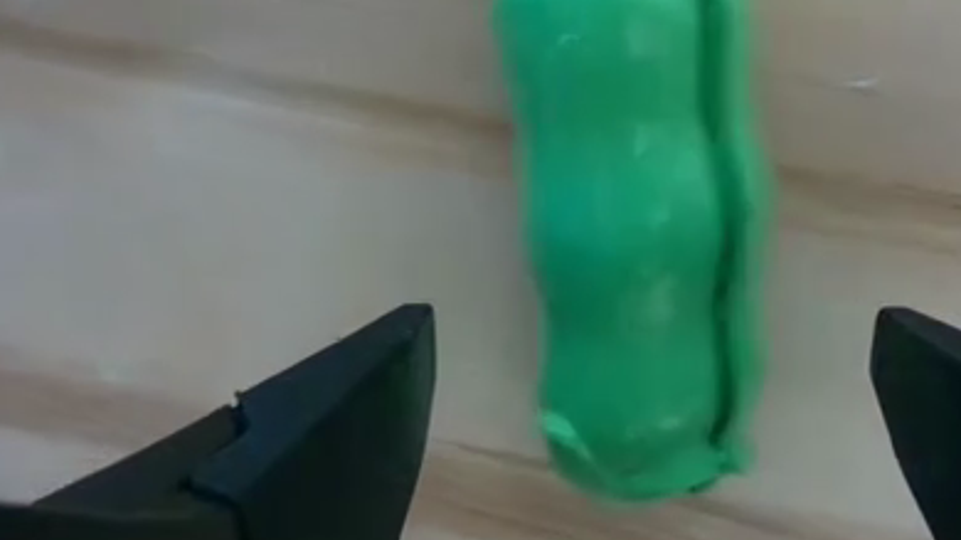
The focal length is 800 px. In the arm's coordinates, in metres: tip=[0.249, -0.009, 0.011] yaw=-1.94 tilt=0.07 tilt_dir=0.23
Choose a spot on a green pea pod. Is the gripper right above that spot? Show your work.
Green pea pod: pixel (632, 168)
Spot straight below the gripper: (657, 340)
Offset right in the picture ≈ -0.003 m
Offset up in the picture ≈ 0.025 m
Picture right, in the arm's axes = (cos(yaw), sin(yaw)) = (cos(-1.94), sin(-1.94)) = (-0.361, -0.933)
Picture up, in the arm's axes = (-sin(yaw), cos(yaw)) = (0.933, -0.361)
Move = offset right × picture right + offset up × picture up = -0.003 × (-0.361, -0.933) + 0.025 × (0.933, -0.361) = (0.024, -0.006) m
New position = tip + move = (0.249, -0.009) + (0.024, -0.006) = (0.273, -0.015) m
Length of the move = √(0.024² + (-0.006)²) = 0.025 m
Lined up (within 0.02 m)? 0.025 ≥ 0.02, so no
